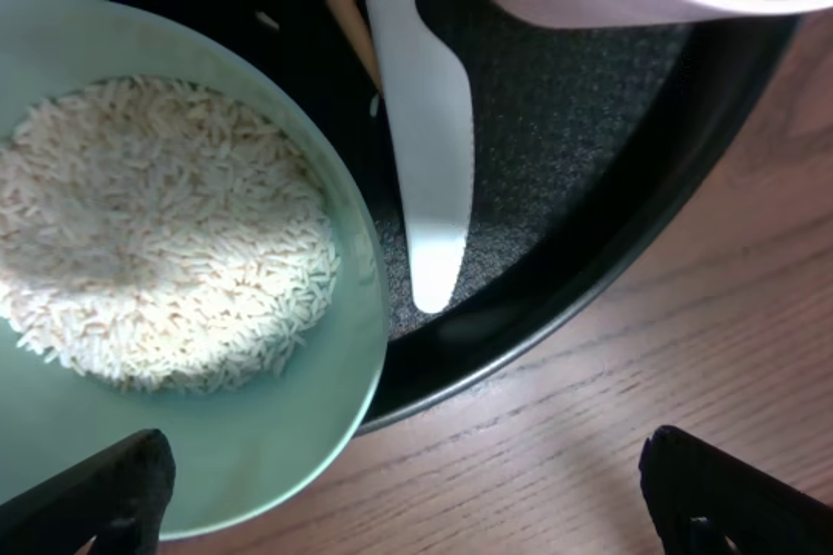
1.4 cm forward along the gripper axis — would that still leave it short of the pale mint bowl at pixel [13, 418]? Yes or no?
yes

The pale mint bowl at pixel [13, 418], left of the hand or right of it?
left

